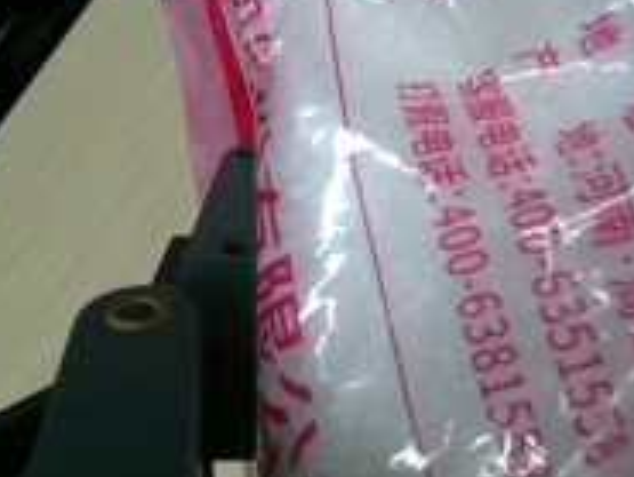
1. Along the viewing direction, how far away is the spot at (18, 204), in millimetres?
About 386 mm.
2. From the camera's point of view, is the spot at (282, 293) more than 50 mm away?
yes
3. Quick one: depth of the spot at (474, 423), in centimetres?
Roughly 7.4 cm from the viewpoint.
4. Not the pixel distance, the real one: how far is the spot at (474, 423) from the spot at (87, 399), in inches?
approx 1.5 in
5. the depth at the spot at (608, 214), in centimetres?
8.0 cm, roughly.
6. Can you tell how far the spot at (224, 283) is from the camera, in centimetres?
Depth: 8.4 cm.
